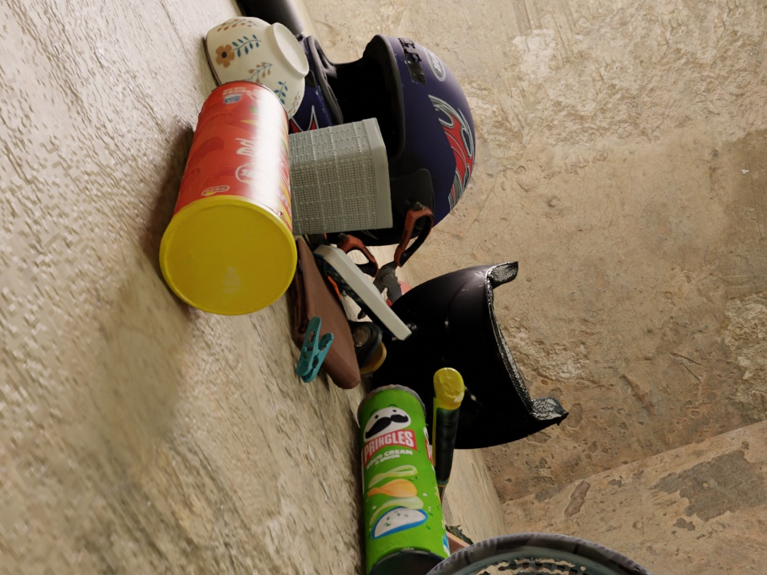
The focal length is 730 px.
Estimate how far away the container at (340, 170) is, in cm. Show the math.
Edge pixels: (342, 123), (341, 232)
Actual span across the view ≈ 11.0 cm
Span in pixels = √((342 − 341)² + (232 − 123)²) = 109 px
Depth = focal length × actual span / span in pixels = 730 × 11.0 / 109 = 73.7 cm
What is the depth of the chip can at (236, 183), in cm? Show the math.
Edge pixels: (271, 91), (204, 312)
Actual span across the view ≈ 14.9 cm
Span in pixels = √((271 − 204)² + (312 − 91)²) = 231 px
Depth = focal length × actual span / span in pixels = 730 × 14.9 / 231 = 47.1 cm
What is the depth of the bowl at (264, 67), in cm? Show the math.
Edge pixels: (205, 37), (305, 86)
Actual span across the view ≈ 10.9 cm
Span in pixels = √((305 − 205)² + (86 − 37)²) = 111 px
Depth = focal length × actual span / span in pixels = 730 × 10.9 / 111 = 71.7 cm
